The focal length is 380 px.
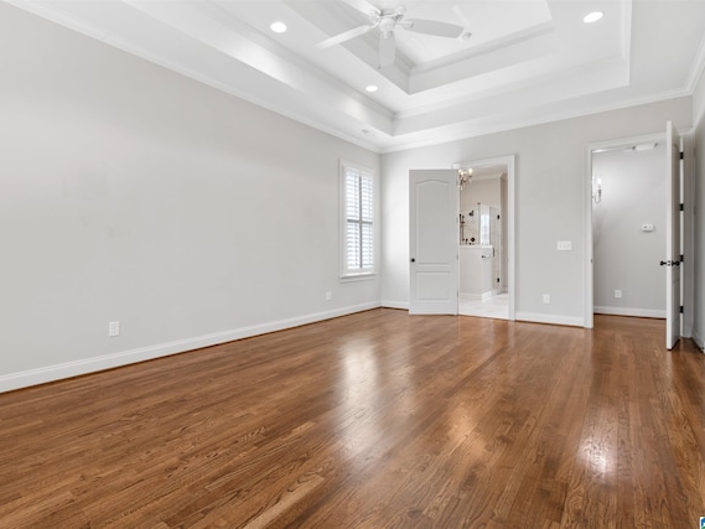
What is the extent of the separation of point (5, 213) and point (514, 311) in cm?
597

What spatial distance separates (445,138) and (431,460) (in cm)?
552

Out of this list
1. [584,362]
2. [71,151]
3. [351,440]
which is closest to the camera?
[351,440]

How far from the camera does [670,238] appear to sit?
159 inches

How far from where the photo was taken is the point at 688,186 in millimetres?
4511

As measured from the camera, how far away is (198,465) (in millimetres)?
1836

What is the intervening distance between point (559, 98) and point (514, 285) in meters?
2.56

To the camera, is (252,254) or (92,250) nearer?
(92,250)

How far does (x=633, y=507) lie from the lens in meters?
1.58

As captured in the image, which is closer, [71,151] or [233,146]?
[71,151]

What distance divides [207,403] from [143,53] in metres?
3.25

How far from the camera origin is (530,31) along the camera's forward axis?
14.1 ft

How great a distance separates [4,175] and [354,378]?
10.2 ft

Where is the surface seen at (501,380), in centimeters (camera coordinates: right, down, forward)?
(118, 93, 311)

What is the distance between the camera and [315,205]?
566cm

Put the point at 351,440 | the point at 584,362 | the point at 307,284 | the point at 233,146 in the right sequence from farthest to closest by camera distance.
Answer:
the point at 307,284 > the point at 233,146 > the point at 584,362 > the point at 351,440

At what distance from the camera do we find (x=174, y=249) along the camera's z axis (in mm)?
3835

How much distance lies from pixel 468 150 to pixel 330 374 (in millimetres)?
4569

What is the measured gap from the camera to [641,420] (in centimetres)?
240

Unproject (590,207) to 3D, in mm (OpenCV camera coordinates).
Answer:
(3188, -766, 5303)

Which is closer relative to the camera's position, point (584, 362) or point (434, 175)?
point (584, 362)

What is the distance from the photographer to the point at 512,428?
7.47 ft

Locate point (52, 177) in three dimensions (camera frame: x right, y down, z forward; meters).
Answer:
(-2.43, -0.70, 2.98)
